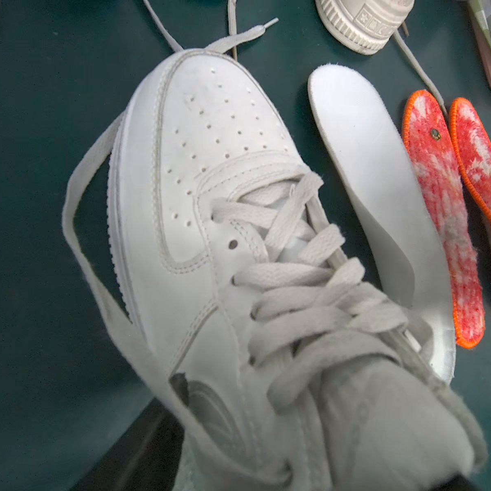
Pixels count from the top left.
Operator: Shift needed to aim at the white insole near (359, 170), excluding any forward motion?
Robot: Adjust 61mm right and 40mm up.
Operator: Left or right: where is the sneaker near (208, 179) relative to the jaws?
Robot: Left.
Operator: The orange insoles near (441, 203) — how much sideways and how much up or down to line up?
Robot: Shift it 152mm right and 3mm up.
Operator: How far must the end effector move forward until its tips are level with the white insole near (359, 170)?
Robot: Around 134mm to go.
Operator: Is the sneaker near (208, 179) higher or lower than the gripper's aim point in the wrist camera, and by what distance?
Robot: Just 56mm up.
